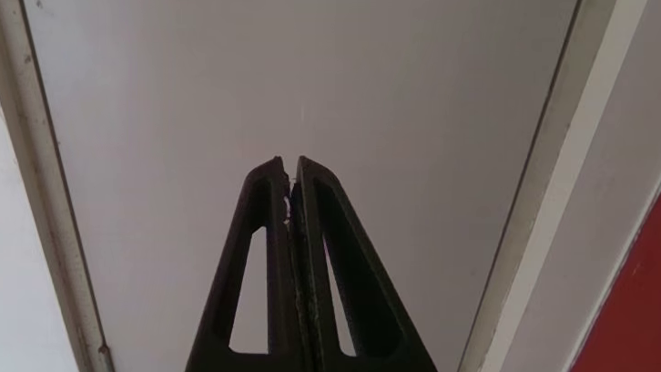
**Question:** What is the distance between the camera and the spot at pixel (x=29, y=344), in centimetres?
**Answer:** 74.9 centimetres.

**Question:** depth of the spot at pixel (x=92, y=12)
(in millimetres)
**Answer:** 530 millimetres.

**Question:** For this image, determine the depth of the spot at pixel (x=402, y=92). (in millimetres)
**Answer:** 622 millimetres.

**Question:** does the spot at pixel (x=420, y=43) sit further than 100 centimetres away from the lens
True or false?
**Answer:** False.

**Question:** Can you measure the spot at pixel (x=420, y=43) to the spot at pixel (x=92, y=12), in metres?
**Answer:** 0.313 metres.

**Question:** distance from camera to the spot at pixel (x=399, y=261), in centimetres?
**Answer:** 76.1 centimetres.

